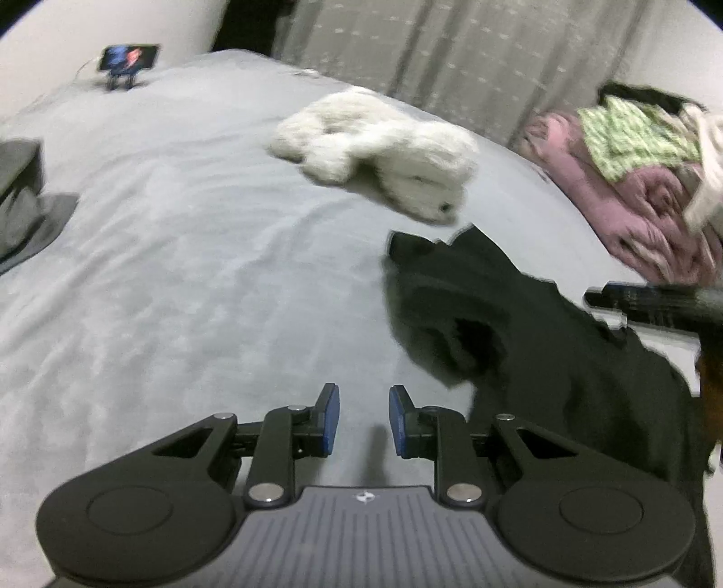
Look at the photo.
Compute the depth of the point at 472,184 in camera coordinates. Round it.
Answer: The point at 472,184 sits about 60cm away.
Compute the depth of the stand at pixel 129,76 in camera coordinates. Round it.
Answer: The stand at pixel 129,76 sits about 51cm away.
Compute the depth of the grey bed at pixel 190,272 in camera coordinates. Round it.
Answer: The grey bed at pixel 190,272 sits about 22cm away.
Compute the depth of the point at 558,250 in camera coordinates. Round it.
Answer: The point at 558,250 sits about 53cm away.
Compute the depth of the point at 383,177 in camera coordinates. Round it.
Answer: The point at 383,177 sits about 39cm away.
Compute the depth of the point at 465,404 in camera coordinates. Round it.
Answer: The point at 465,404 sits about 22cm away.
